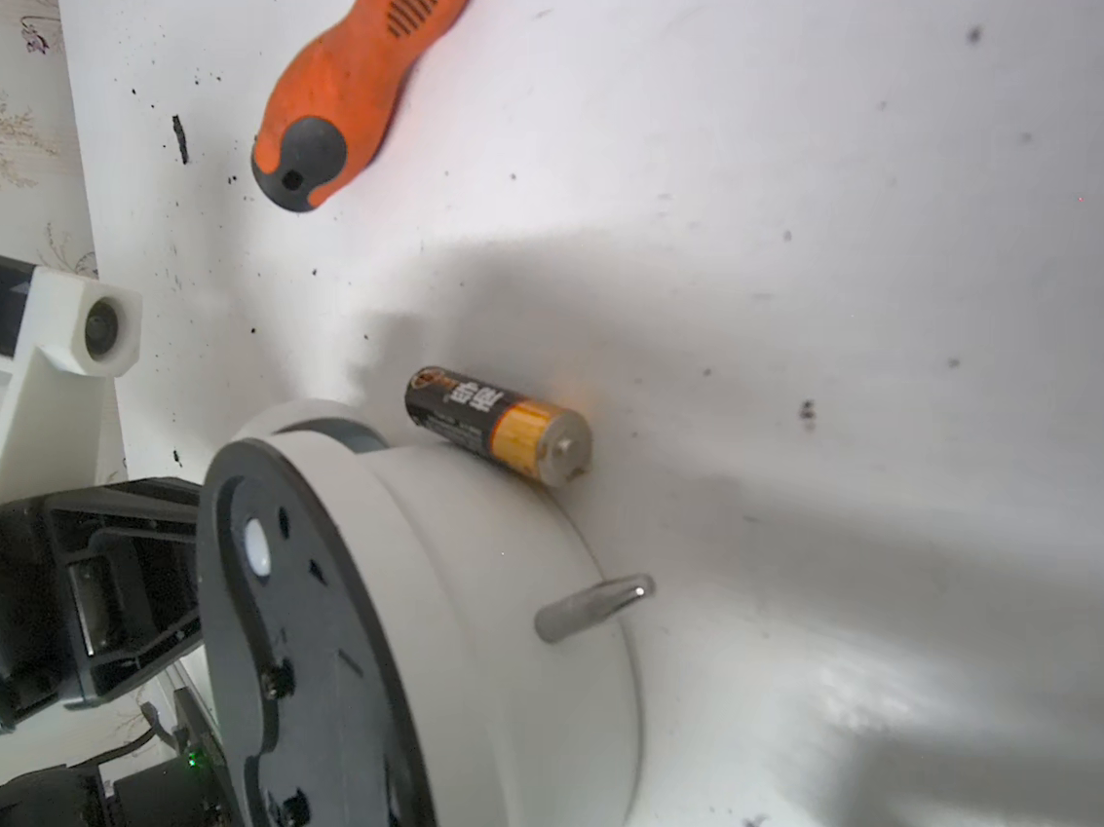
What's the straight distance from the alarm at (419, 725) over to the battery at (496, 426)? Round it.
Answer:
about 6 cm
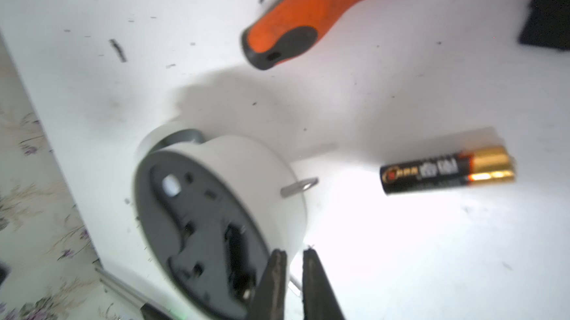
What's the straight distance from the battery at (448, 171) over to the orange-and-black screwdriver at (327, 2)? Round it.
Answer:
about 8 cm
